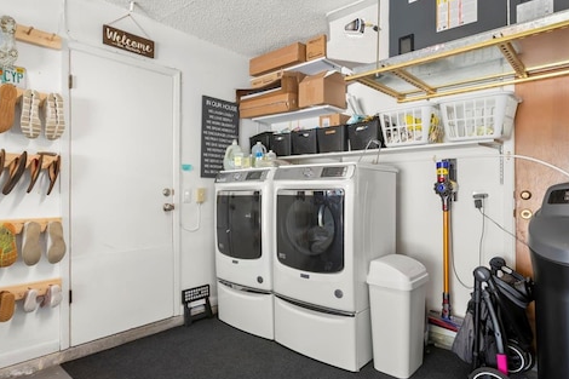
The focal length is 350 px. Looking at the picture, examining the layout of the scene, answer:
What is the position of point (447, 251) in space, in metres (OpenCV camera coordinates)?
(1.12, 0.43, 2.43)

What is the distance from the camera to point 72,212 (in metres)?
2.36

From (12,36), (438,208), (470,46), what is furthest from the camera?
(438,208)

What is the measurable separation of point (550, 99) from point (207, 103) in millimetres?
2560

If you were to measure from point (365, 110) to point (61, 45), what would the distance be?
7.62 ft

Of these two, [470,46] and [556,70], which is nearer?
[470,46]

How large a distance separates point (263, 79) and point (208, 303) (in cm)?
216

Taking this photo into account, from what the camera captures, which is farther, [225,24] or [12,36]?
[225,24]

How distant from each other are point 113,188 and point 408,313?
2219mm

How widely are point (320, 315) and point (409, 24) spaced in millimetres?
1840

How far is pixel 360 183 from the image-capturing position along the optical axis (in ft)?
7.26

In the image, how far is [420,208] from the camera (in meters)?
2.63

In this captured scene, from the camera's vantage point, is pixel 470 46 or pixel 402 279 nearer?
pixel 470 46

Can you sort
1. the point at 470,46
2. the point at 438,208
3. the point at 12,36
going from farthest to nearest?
the point at 438,208, the point at 12,36, the point at 470,46

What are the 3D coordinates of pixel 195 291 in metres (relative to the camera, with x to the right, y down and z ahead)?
(-0.81, 0.92, 3.09)

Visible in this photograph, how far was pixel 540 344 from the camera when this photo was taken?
5.52 ft

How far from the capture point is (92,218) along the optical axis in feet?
8.11

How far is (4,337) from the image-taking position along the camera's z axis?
2071 mm

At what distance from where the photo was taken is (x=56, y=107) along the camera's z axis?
2.17 meters

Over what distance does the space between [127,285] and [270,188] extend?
1.35 meters

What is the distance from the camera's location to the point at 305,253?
93.6 inches

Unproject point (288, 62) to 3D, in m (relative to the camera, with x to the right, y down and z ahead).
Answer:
(0.03, -1.15, 3.14)

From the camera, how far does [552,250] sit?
1.56m
